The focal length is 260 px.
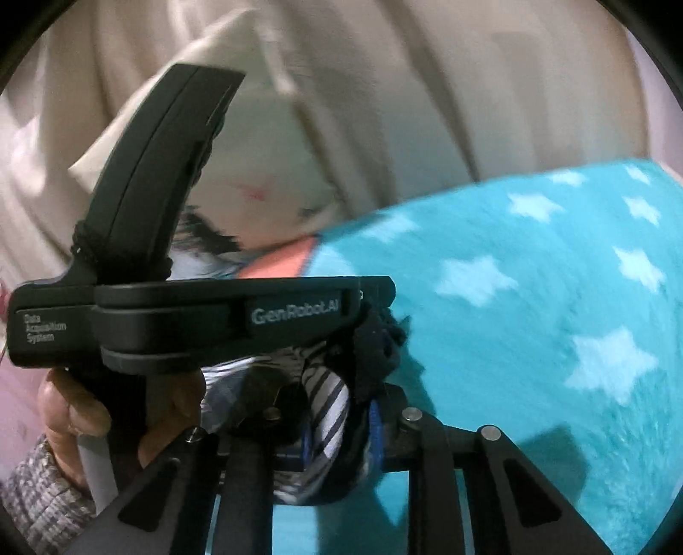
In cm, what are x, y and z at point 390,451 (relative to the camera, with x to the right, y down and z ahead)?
(1.5, 4.6, 6.6)

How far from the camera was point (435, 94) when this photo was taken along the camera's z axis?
7.93 inches

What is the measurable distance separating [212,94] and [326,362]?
10.7 cm

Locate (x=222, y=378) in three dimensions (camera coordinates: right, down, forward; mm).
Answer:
(-102, 74, 207)

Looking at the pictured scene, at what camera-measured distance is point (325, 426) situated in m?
0.089

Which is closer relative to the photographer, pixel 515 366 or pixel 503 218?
pixel 515 366

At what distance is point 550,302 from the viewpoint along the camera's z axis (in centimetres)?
13.2

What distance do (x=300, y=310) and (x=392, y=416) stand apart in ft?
0.157

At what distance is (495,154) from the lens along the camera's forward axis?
0.241 metres

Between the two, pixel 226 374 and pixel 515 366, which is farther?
pixel 226 374

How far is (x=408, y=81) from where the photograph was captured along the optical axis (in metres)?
0.187

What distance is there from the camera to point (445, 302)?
0.178m

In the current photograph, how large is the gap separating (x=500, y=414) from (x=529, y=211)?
0.192 meters

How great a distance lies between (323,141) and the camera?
0.257 m

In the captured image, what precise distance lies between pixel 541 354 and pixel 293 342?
14.0 cm

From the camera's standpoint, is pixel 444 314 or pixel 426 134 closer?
pixel 444 314

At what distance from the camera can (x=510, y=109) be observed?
19.6 cm

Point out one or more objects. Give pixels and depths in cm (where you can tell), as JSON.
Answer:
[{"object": "grey knit sleeve", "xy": [39, 500]}, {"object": "pants", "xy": [327, 397], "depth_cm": 9.4}, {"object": "cream pillow", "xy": [261, 158], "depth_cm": 23.4}]
